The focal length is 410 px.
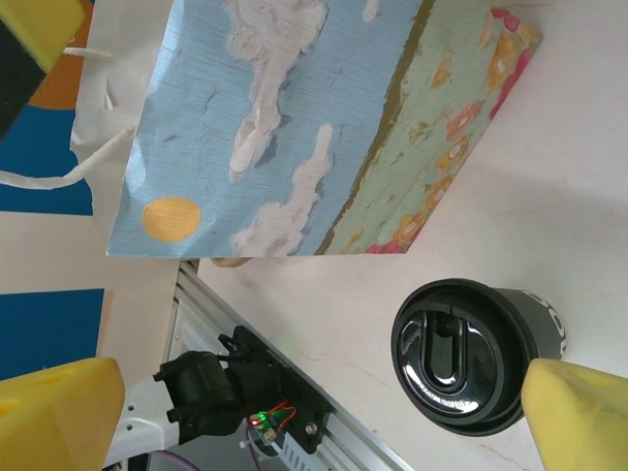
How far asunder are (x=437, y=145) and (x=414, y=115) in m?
0.047

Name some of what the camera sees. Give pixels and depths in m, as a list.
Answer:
- takeout coffee [459,348]: 0.219 m

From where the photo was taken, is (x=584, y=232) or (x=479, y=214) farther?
(x=479, y=214)

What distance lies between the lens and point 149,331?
747 mm

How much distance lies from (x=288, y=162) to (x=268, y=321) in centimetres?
36.0

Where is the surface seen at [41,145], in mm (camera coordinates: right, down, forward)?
(-364, -121, 541)

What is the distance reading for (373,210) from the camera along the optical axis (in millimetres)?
307

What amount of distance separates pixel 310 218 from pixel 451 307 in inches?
4.16

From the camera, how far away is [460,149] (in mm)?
323

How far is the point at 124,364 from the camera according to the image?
0.735 m

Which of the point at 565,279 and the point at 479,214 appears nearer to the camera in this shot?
the point at 565,279

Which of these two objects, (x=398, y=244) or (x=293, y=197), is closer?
(x=293, y=197)

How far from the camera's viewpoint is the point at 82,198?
0.598m

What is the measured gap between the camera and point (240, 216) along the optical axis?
236 millimetres

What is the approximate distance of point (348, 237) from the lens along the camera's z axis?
31.6 cm

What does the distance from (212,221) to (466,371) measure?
0.529 ft

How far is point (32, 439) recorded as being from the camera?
0.068 m

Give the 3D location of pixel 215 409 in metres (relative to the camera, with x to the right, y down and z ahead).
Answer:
(-0.104, 0.183, 0.426)
